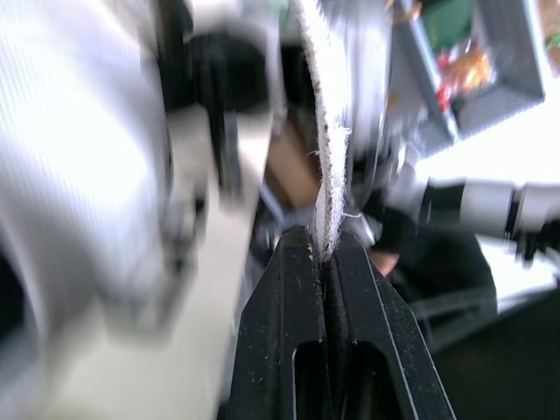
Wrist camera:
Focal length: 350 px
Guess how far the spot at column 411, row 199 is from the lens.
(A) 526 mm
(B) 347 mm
B

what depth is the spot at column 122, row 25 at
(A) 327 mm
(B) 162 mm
B

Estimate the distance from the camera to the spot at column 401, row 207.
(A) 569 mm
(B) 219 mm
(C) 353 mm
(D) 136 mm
C

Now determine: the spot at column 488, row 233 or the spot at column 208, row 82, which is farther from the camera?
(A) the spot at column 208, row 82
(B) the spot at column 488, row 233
B

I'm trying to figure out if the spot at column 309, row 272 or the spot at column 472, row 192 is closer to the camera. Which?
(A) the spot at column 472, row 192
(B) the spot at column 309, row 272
B

